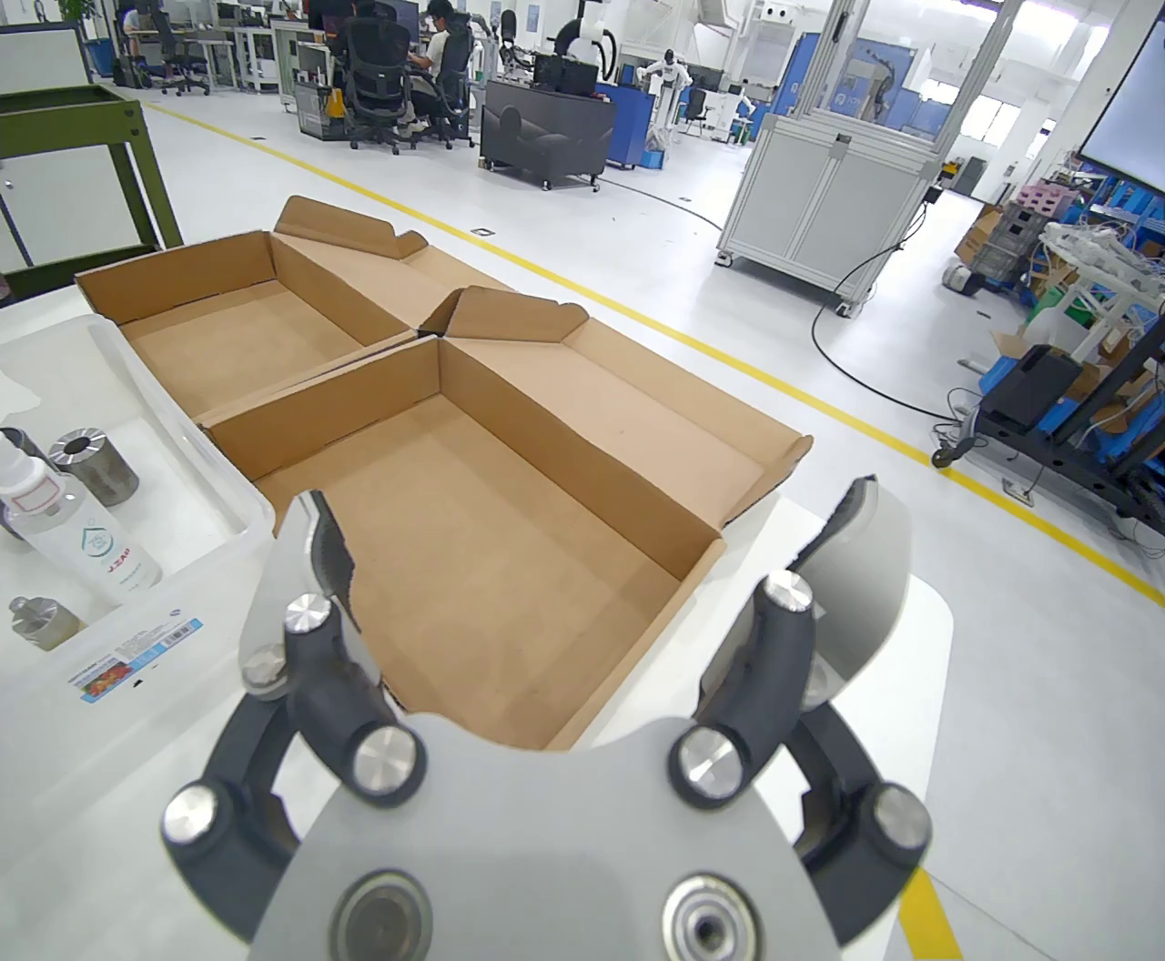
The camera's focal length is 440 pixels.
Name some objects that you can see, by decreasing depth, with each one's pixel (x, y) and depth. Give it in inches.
- black office chair: [694, 111]; 243.2 in
- black office chair: [187, 71]; 159.8 in
- blue cabinet: [634, 106]; 156.8 in
- black office chair: [450, 85]; 142.6 in
- black office chair: [511, 55]; 130.5 in
- black office chair: [377, 87]; 125.4 in
- open cardboard box: [232, 319]; 20.3 in
- open cardboard box: [523, 496]; 15.8 in
- metal cylinder: [87, 454]; 12.0 in

